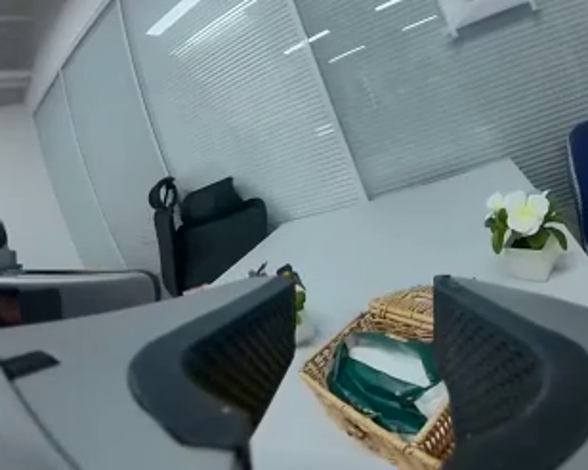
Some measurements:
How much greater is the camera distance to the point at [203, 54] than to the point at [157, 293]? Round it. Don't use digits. One hundred two centimetres.
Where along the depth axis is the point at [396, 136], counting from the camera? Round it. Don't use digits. Ninety-eight centimetres.
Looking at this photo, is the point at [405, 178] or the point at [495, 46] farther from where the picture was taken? The point at [405, 178].
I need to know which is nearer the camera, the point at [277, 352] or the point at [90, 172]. The point at [277, 352].
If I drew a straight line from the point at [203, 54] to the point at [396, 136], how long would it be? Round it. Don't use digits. Ninety-nine centimetres.
